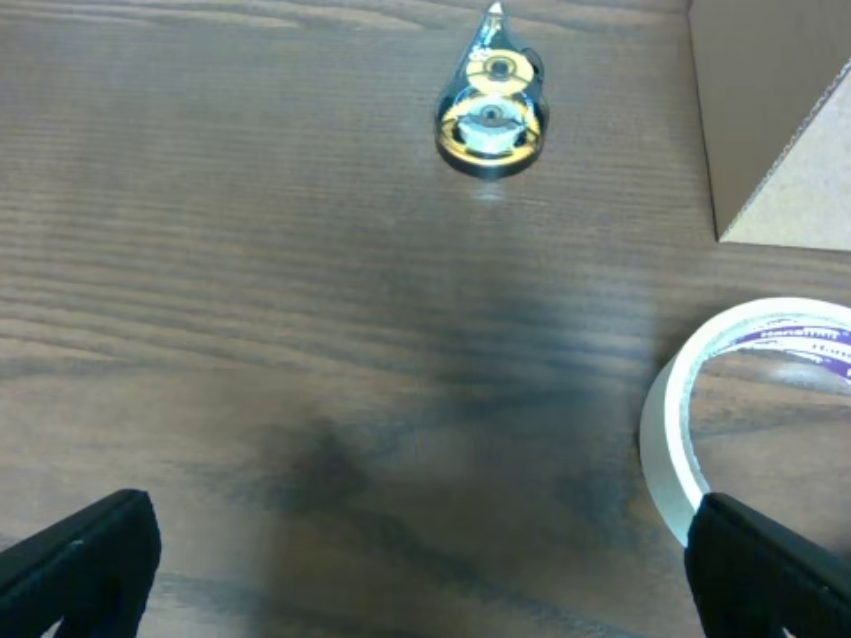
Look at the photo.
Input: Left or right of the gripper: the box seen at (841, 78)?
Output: right
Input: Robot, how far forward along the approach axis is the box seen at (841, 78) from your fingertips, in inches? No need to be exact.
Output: 4
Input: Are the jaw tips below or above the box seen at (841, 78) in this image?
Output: below
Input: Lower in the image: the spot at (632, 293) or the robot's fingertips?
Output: the robot's fingertips
